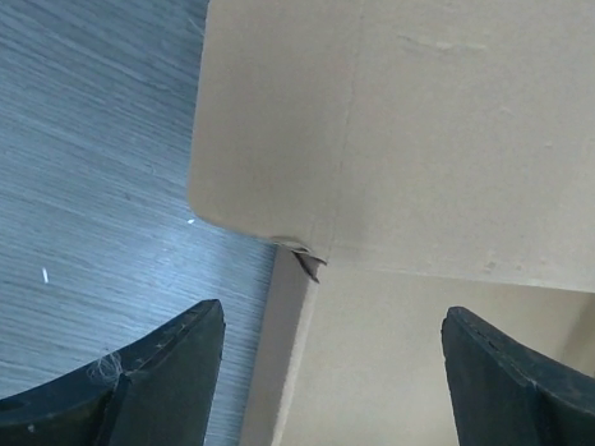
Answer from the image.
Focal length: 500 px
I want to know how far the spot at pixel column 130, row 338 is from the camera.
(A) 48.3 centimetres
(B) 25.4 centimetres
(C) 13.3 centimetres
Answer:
B
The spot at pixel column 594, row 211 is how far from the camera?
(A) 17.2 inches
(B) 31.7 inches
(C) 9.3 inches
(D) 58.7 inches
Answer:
C
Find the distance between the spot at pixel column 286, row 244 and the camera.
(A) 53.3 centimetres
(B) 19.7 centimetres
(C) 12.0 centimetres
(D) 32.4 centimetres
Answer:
B
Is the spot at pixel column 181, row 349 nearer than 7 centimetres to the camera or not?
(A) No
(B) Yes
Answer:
A
